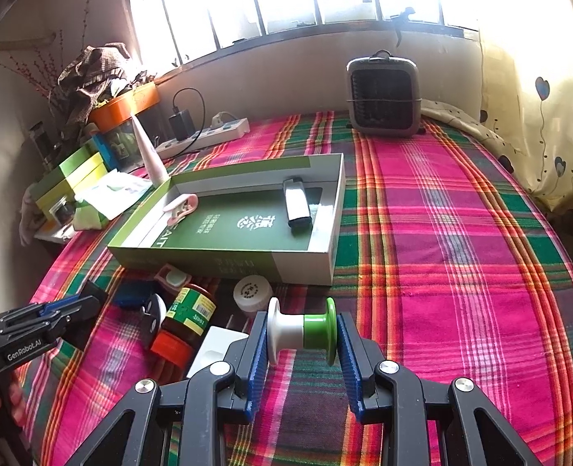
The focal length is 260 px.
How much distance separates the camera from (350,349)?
8.6 centimetres

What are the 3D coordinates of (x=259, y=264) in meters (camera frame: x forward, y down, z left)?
(0.182, 0.022, 0.020)

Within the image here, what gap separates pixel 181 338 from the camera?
0.14 metres

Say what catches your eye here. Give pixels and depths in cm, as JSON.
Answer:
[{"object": "spool", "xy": [303, 329], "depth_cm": 10.7}]

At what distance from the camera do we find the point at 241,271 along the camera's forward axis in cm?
19.3

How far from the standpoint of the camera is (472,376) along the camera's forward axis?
10.2cm

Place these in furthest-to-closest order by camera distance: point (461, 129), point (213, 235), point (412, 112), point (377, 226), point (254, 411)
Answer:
point (461, 129), point (412, 112), point (213, 235), point (377, 226), point (254, 411)

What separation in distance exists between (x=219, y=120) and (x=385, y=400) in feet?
1.98

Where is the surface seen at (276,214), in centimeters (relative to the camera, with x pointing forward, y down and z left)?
(26.0, -1.9, 1.0)

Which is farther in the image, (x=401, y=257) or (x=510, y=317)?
(x=401, y=257)

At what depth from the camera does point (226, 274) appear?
7.90 inches

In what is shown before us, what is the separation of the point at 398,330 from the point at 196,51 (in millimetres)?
817

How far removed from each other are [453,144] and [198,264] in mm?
397

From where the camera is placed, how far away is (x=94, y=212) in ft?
1.13

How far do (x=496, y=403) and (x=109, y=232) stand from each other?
1.641 feet

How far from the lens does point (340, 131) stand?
1.395 feet

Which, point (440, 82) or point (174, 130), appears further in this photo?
point (174, 130)

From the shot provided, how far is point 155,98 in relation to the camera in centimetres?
64.2
